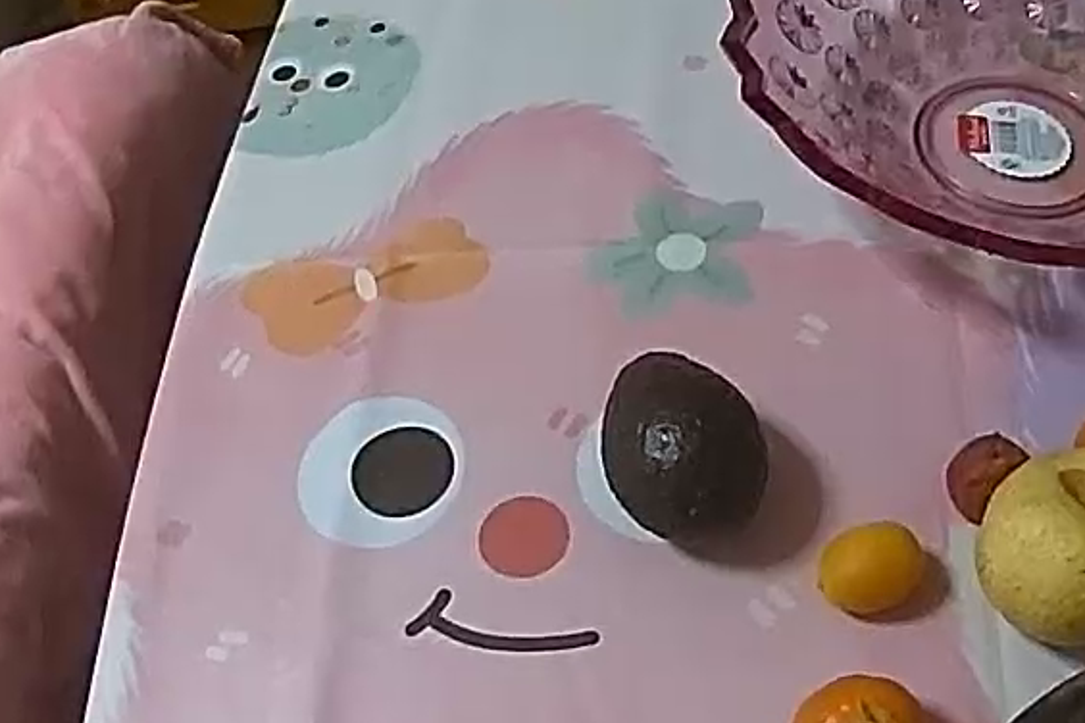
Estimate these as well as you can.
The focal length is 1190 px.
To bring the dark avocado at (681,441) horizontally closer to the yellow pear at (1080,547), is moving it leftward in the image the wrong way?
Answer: yes
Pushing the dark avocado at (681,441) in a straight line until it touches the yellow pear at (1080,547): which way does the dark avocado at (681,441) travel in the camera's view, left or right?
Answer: right
